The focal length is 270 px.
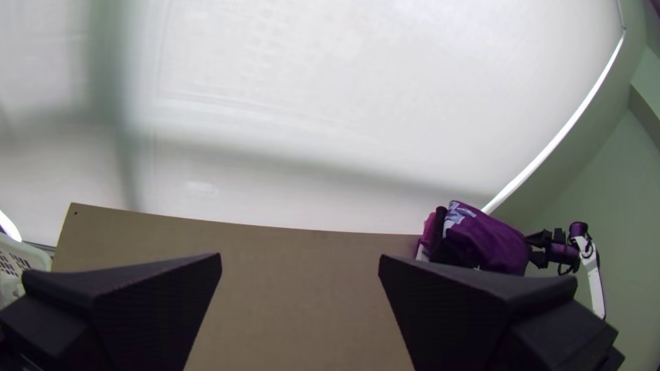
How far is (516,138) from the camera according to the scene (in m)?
0.748

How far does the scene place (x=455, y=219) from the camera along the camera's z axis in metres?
0.649

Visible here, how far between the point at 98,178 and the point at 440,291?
2.097 feet

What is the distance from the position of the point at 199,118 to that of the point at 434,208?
0.830 m

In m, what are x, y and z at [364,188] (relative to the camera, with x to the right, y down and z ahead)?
(0.093, 0.009, 0.715)

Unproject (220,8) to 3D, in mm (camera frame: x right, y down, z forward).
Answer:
(-143, -249, 288)

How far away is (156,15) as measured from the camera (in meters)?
0.256

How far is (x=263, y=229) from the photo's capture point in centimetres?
57.6

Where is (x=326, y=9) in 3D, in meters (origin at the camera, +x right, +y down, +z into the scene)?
(0.002, -0.262, 0.335)

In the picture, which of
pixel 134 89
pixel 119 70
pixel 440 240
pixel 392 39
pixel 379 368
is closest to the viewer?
pixel 119 70

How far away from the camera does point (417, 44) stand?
416 mm

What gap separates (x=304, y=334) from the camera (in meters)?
0.454

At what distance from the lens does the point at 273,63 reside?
15.14 inches

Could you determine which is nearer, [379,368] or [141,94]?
[141,94]

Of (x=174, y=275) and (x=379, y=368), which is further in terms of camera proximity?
(x=379, y=368)

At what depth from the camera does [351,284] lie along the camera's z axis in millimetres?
582

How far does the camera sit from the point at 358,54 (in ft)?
1.346

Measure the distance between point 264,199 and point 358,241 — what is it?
0.265 m

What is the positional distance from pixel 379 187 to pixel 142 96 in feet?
2.002

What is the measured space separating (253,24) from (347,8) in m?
0.142

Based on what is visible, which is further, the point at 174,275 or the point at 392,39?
the point at 392,39

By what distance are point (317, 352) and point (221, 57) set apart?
543mm

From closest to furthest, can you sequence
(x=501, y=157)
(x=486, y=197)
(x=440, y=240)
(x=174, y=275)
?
(x=174, y=275) < (x=440, y=240) < (x=501, y=157) < (x=486, y=197)
